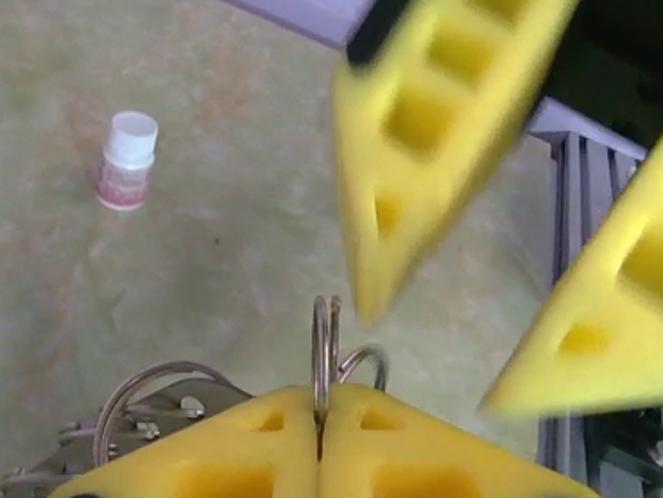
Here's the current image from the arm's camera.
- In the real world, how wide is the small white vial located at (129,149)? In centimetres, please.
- Something like 2.6 cm.
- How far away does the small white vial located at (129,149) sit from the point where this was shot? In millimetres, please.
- Estimated at 380 mm.
